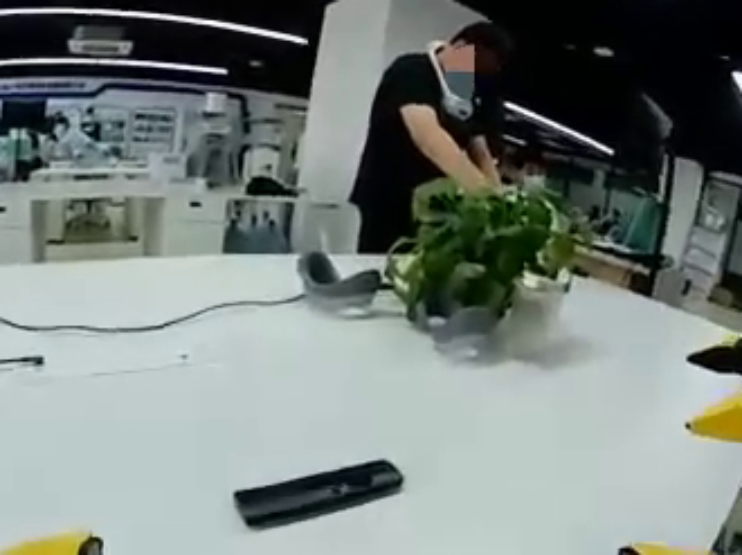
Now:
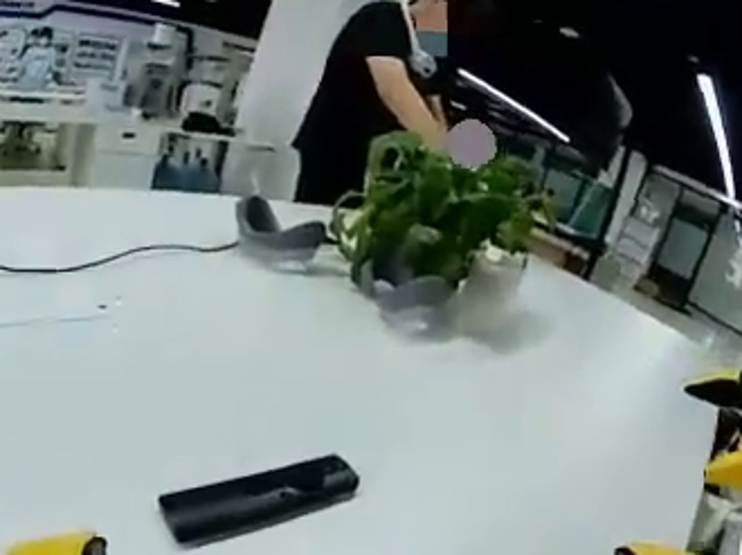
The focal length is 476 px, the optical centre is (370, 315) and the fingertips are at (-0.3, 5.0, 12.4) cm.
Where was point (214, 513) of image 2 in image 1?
[277, 506]
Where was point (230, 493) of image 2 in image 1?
[291, 490]
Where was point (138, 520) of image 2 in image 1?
[214, 513]
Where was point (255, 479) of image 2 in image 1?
[313, 479]
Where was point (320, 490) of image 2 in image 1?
[369, 487]
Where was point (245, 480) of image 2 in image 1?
[305, 480]
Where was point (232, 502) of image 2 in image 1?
[293, 497]
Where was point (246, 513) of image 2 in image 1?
[305, 505]
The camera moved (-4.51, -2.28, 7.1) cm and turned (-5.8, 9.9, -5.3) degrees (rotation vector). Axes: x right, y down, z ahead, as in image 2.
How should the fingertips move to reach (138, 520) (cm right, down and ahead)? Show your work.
Same point in image 1: (214, 513)
Lens distortion: too large to triangulate
Estimated depth ≈ 25.9 cm
Right of the camera ≈ -14.9 cm
Down from the camera ≈ 13.1 cm
Offset = (right, down, depth) - fingertips = (-14.9, 13.1, 25.9) - (-0.3, 5.0, 12.4) = (-14.6, 8.1, 13.5) cm
Would the fingertips close on that exact spot? no
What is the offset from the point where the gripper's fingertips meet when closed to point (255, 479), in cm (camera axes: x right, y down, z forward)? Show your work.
Same point in image 1: (313, 479)
Lens distortion: small
Without the rotation = (313, 479) rotated by (5.8, -9.9, 5.3) degrees = (217, 422)
Shift in y = 422 - 479 = -57 px
Pixels from centre = 422 - 315 = 107 px
Depth = (focal length * move down - pixels from centre * move ahead) / shift = (476 * (-2.28) - 107 * 7.1) / (-57) = (-1085.28 - 759.7) / (-57) = -1844.98 / (-57) = 32.4 cm
Right of the camera ≈ -8.4 cm
Down from the camera ≈ 11.9 cm
Offset = (right, down, depth) - fingertips = (-8.4, 11.9, 32.4) - (-0.3, 5.0, 12.4) = (-8.1, 6.9, 20.0) cm
Would the fingertips close on that exact spot? no
